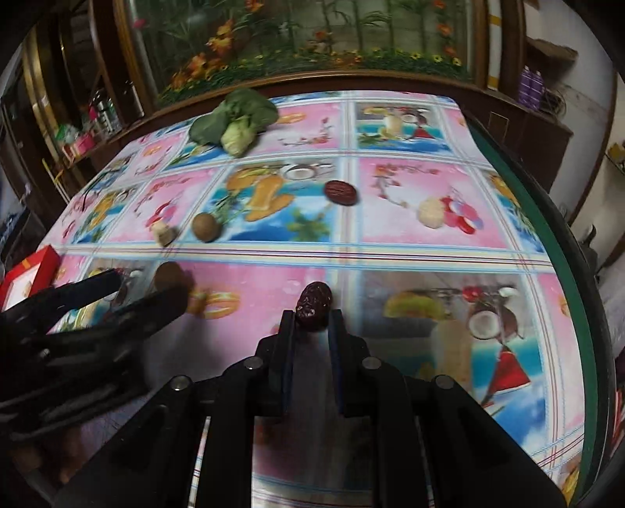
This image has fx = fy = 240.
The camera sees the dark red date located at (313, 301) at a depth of 12.1 centimeters.
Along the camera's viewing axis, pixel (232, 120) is 25.8 centimeters out.
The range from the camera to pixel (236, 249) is 17.1 centimeters.
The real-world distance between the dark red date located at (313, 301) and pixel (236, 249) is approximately 8.0 centimeters.
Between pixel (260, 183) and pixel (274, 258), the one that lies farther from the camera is pixel (260, 183).
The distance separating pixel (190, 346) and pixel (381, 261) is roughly 13.1 centimeters.
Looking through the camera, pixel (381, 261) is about 15.0 centimeters away.
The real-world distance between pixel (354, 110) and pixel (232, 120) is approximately 17.2 centimeters.
